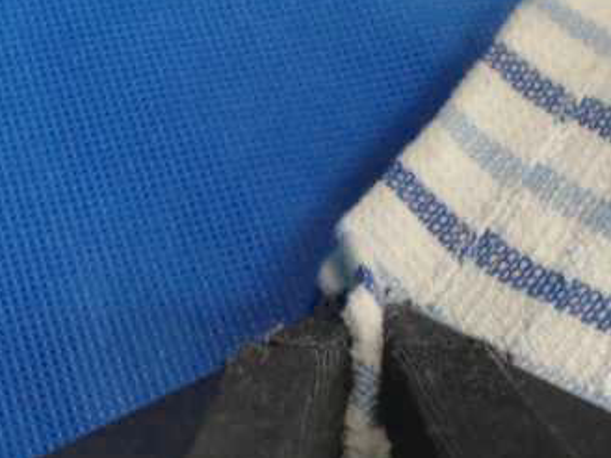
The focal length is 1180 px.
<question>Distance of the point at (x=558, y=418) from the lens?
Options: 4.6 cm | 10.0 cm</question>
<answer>10.0 cm</answer>
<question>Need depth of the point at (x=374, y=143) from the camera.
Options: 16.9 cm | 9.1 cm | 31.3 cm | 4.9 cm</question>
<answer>16.9 cm</answer>
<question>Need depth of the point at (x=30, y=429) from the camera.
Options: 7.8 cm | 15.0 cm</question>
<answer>15.0 cm</answer>
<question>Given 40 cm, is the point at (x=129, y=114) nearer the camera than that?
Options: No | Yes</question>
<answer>Yes</answer>
